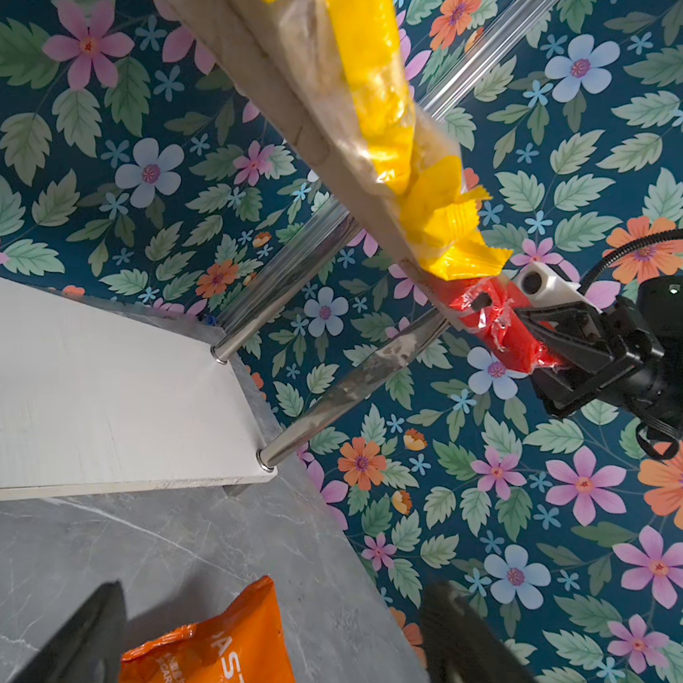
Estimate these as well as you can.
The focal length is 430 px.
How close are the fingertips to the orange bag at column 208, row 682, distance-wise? 28.4 cm.
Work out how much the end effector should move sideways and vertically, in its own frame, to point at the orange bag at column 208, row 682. Left 5.5 cm, down 25.2 cm.
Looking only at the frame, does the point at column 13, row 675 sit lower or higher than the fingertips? Lower.
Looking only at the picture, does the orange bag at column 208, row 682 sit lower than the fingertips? Yes.
